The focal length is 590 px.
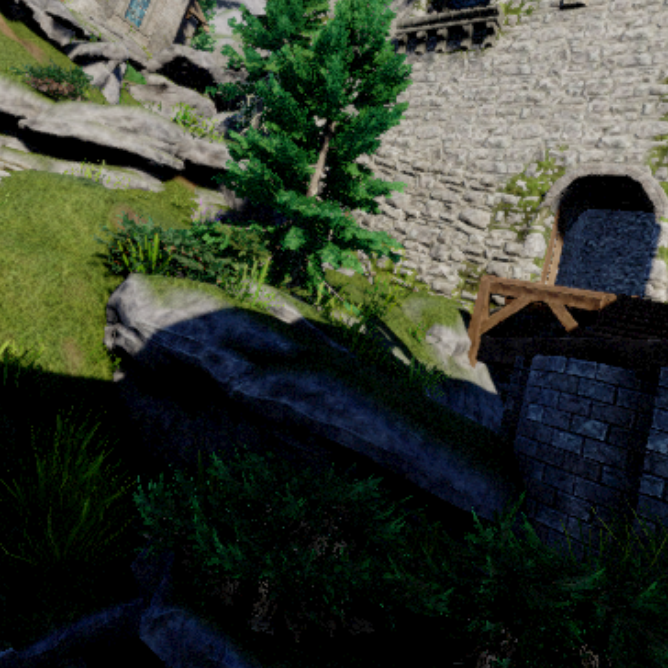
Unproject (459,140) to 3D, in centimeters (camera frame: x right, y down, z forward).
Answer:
(423, -655, 1897)

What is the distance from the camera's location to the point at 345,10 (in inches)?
447

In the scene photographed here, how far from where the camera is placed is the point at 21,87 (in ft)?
46.5

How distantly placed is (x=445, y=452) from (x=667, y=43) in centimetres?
1559

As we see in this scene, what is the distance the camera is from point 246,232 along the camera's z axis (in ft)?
36.3

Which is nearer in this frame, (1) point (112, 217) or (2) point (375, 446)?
(2) point (375, 446)

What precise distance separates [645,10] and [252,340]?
16623 mm

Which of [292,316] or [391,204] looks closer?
[292,316]

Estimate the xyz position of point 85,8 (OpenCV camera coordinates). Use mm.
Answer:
(-14271, -18614, 30748)

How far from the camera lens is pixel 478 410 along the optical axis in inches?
520

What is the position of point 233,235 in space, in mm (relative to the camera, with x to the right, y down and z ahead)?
(-1802, -1804, 10385)

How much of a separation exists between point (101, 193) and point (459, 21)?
49.5ft

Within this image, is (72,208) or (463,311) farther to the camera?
(463,311)

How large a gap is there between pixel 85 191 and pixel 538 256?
12.2 metres

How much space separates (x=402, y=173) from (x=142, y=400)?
45.8ft

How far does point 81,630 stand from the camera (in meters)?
4.76

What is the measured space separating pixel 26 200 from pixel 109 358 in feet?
11.9

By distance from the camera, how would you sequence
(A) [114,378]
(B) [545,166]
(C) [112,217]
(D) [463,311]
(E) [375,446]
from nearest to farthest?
(E) [375,446], (A) [114,378], (C) [112,217], (D) [463,311], (B) [545,166]

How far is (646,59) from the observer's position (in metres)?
16.0

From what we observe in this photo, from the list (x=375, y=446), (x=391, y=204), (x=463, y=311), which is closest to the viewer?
(x=375, y=446)

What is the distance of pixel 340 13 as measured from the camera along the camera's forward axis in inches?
449

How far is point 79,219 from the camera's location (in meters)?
9.97

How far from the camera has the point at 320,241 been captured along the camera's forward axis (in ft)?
35.6
